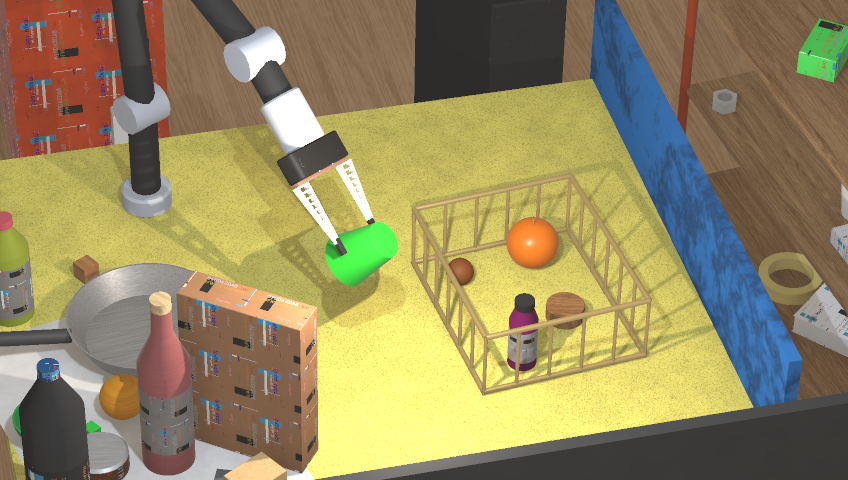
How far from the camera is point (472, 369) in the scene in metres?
4.252

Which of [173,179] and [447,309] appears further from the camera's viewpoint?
[173,179]

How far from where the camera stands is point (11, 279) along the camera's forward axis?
13.992 feet

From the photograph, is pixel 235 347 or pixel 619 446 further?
pixel 235 347

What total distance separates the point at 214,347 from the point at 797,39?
113.6 cm

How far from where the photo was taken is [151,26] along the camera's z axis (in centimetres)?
559.1

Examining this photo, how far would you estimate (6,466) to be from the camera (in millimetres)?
5243

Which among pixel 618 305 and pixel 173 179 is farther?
pixel 173 179

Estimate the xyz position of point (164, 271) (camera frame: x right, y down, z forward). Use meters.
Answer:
(-0.396, 0.048, 4.371)

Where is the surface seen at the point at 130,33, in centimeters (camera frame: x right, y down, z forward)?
(-44.3, -31.2, 432.9)

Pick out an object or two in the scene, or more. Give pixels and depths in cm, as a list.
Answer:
- cylinder (564, 308): 433.6 cm
- bottle (165, 395): 398.5 cm

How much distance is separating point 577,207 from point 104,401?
2.861 feet

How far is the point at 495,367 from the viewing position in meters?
4.271

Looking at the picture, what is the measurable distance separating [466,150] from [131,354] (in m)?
0.718

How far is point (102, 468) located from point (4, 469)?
4.061ft

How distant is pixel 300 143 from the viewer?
4.077 meters

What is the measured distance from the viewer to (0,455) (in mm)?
5265

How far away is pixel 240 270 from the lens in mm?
4432
